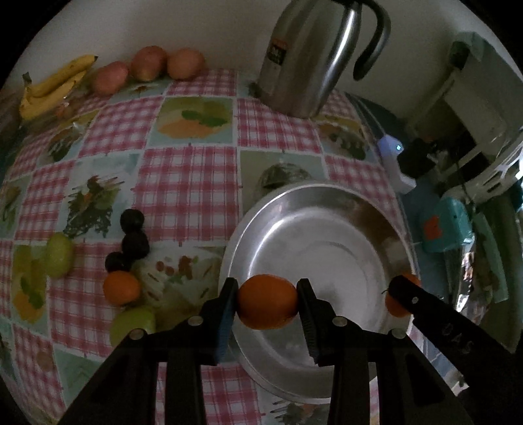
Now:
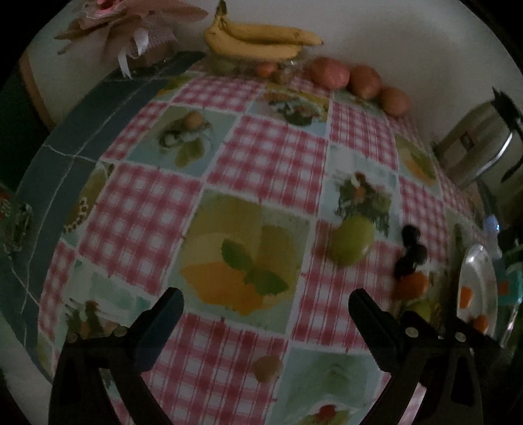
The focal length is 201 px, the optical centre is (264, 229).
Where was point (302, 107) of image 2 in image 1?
[70, 136]
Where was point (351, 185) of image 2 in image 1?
[81, 196]
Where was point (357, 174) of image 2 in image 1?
[90, 180]
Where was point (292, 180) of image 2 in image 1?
[44, 217]
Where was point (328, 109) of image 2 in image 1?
[92, 121]
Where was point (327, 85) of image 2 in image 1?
[105, 94]
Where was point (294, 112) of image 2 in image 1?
[61, 147]
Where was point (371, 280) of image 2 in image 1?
[89, 288]
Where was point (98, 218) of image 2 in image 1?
out of view
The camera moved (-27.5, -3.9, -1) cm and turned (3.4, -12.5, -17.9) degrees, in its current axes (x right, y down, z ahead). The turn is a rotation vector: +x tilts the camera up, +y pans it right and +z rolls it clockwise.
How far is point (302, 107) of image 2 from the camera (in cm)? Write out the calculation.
In image 1: (70, 136)
Lens distortion: too large to triangulate
Depth: about 26.9 cm
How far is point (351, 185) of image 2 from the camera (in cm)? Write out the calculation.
In image 1: (81, 196)
Lens distortion: too large to triangulate
Depth: about 22.9 cm
